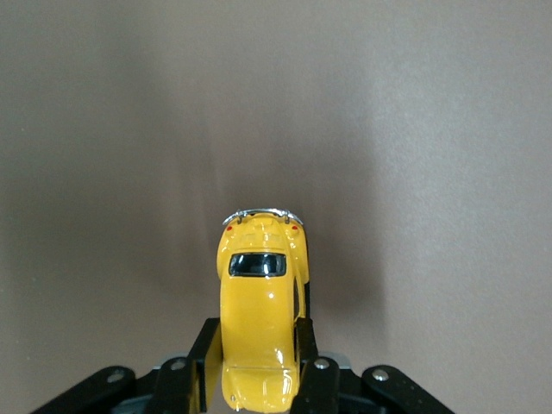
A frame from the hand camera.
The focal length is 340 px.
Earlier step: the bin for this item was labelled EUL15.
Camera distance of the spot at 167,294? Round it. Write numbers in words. nineteen centimetres
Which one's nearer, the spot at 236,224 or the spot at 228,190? the spot at 236,224
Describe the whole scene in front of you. My black gripper comes in from the bottom of the view, with its two fingers on either side of a small yellow toy car. Behind it is a plain grey-brown surface with soft shadows, and nothing else is on it.
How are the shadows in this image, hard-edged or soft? The shadows are soft and blurry.
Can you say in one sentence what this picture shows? A yellow toy car with a silver bumper is held between the black fingers of my gripper, above a plain grey surface.
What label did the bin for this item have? The bin was labelled EUL15.
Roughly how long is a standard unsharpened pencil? A standard unsharpened pencil is about 19 centimetres long.
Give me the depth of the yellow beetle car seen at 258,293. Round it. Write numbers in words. fourteen centimetres
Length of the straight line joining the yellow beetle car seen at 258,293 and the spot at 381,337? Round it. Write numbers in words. eight centimetres
